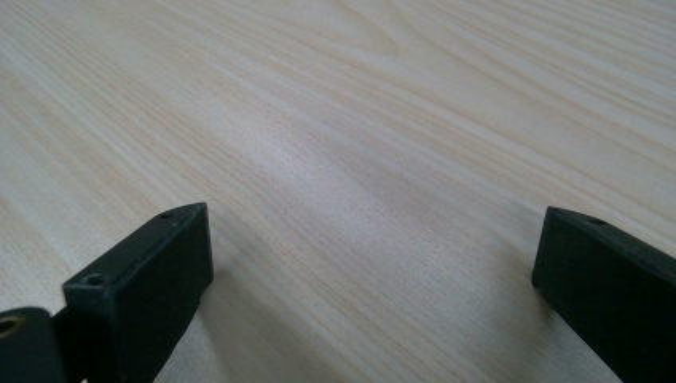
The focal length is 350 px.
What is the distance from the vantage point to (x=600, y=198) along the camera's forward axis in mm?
111

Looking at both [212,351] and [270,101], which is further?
[270,101]

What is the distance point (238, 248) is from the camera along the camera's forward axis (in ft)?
0.340

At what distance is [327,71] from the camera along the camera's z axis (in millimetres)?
137

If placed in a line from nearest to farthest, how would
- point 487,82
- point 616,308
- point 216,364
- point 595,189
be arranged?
1. point 616,308
2. point 216,364
3. point 595,189
4. point 487,82

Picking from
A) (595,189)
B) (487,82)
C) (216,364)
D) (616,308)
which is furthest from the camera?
(487,82)

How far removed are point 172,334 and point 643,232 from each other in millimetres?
133

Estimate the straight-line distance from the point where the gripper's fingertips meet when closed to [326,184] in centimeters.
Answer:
1.5

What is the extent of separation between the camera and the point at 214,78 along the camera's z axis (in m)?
0.135

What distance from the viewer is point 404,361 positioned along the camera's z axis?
9.0 cm

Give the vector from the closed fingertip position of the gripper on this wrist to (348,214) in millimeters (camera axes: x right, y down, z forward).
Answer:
(-5, 1, -4)

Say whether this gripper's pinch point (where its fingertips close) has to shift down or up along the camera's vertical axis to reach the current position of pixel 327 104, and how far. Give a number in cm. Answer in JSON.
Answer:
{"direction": "up", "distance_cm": 3.9}

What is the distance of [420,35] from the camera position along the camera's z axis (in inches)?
5.76

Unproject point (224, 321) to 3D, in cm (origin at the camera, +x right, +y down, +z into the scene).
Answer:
(-3.1, 3.6, 9.4)

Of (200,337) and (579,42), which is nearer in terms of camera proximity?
(200,337)

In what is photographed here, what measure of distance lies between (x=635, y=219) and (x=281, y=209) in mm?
111

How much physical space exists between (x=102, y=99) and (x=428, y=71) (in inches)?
4.94

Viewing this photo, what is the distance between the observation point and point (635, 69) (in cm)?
13.7

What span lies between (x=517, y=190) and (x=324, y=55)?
0.089 m

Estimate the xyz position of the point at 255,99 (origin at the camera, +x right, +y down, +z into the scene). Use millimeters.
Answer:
(-31, -34, 130)

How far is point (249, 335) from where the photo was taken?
9.2 centimetres

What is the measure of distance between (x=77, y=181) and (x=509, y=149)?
14.6 centimetres

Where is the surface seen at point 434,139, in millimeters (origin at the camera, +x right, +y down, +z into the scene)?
(34, -18, 122)

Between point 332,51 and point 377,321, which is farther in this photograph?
point 332,51

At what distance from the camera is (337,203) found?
0.110 meters

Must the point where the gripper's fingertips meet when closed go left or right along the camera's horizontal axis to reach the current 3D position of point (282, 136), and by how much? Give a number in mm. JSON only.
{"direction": "left", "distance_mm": 28}

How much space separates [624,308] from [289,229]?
0.080m
